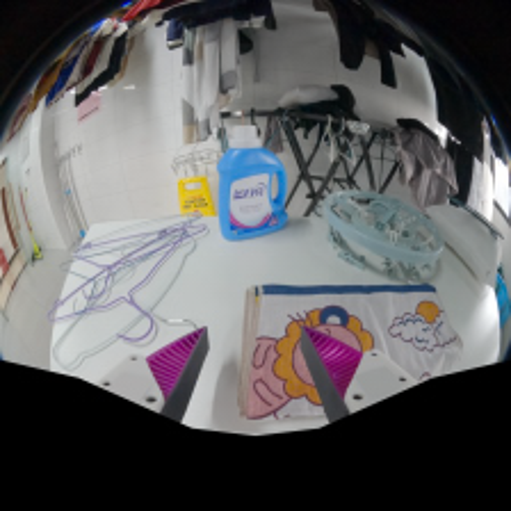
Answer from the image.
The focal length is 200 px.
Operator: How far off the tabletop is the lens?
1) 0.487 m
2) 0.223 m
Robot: 2)
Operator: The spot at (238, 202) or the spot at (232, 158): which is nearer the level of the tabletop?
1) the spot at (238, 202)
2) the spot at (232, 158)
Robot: 1)
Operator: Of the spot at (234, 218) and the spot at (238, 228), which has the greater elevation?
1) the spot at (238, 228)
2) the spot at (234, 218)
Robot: 2)
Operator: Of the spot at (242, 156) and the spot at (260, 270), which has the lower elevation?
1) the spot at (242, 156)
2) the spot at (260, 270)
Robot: 2)
